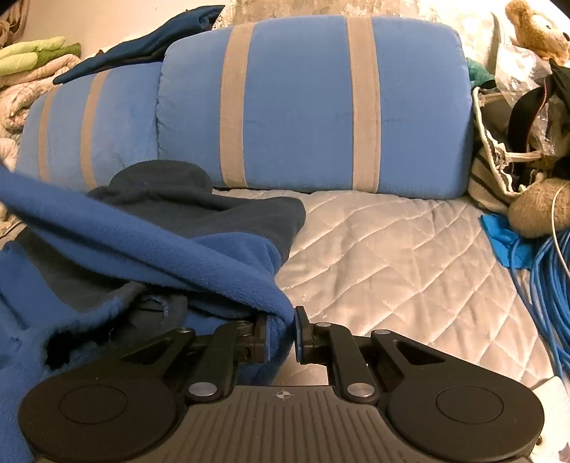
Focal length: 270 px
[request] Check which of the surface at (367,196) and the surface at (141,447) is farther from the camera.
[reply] surface at (367,196)
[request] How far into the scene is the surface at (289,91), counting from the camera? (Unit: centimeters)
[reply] 37.1
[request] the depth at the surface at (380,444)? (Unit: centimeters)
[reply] 3.6
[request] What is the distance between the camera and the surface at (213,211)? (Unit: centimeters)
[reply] 35.3
